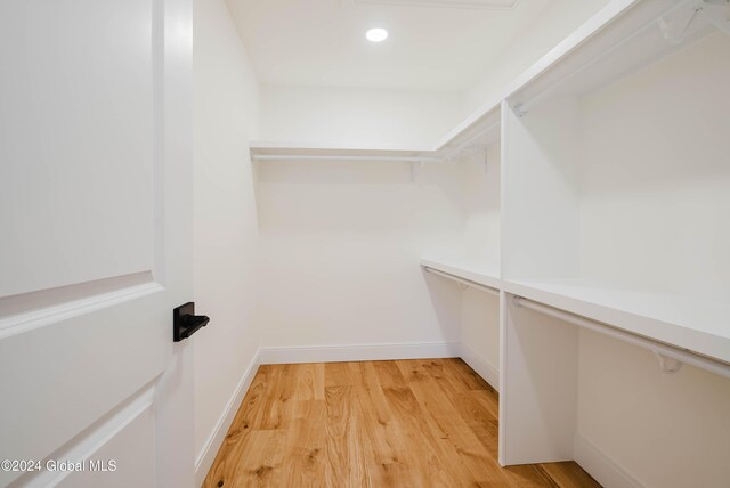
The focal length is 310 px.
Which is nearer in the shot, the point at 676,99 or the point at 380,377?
the point at 676,99

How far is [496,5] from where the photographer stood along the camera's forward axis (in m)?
1.71

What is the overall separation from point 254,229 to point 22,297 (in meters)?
2.11

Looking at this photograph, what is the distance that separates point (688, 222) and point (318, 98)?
2.47 m

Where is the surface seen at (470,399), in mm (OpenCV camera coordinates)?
(684, 1009, 2008)

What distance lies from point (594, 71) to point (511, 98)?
0.30 m

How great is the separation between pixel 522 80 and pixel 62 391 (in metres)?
1.60

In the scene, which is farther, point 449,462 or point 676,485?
point 449,462

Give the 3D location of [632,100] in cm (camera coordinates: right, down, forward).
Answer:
(108, -58, 125)

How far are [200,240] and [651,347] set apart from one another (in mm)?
1618

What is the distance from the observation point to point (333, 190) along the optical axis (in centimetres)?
262

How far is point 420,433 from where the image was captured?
1.66 metres

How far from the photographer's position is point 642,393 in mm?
1191

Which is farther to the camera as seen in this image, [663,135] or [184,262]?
[663,135]

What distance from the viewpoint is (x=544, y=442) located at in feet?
4.73

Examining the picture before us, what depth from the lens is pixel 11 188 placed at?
13.5 inches

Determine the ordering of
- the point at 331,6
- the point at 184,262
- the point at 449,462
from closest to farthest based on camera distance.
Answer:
the point at 184,262
the point at 449,462
the point at 331,6

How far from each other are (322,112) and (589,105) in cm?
191

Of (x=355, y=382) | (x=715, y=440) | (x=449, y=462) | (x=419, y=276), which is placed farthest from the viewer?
(x=419, y=276)

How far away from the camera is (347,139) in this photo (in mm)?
2656

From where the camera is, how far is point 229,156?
179cm

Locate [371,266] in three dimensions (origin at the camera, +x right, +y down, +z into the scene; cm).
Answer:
(5, 19, 266)

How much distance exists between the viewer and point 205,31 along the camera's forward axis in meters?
1.40
